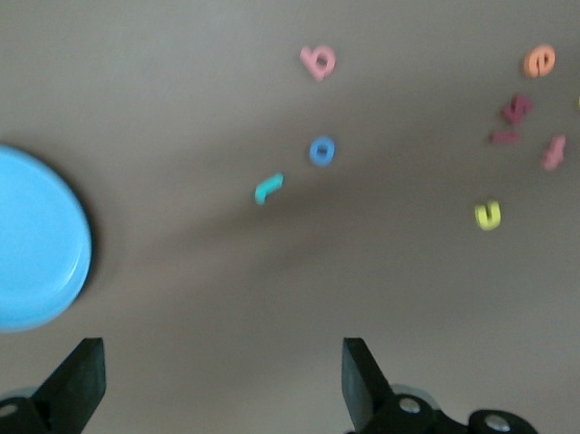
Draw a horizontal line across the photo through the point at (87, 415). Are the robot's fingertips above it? yes
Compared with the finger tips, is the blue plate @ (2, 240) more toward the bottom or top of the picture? top
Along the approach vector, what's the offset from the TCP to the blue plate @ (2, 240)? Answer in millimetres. 258 mm
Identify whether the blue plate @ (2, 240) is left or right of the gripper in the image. left
